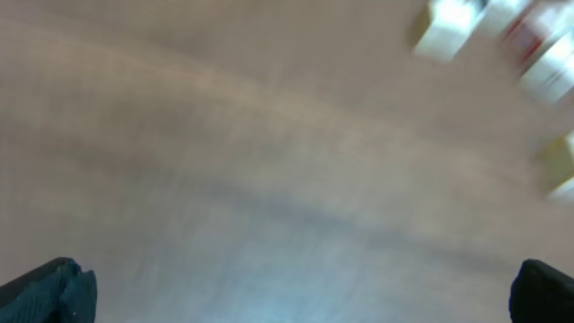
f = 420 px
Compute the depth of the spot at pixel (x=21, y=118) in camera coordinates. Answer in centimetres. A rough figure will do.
20 centimetres.
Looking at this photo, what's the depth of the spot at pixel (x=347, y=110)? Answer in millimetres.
256 millimetres.
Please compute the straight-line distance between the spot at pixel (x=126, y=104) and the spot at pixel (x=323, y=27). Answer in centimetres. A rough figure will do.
15 centimetres.
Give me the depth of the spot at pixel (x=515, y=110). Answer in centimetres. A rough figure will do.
30 centimetres.
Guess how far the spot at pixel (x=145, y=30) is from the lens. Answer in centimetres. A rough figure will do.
25 centimetres.
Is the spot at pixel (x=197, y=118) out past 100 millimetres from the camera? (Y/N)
Y.
